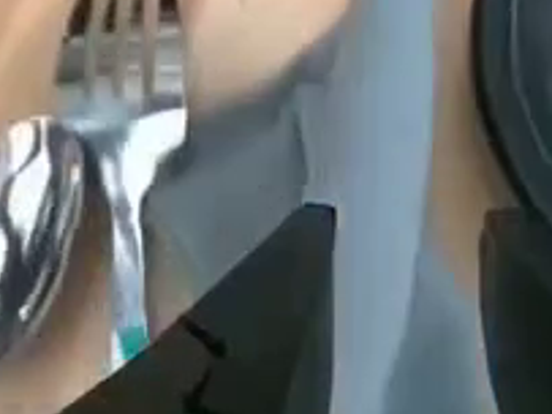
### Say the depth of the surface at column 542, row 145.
about 197 mm

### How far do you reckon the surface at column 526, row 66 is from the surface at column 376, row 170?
about 46 mm

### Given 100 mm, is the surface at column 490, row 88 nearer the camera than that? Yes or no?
no

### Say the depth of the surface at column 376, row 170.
about 189 mm

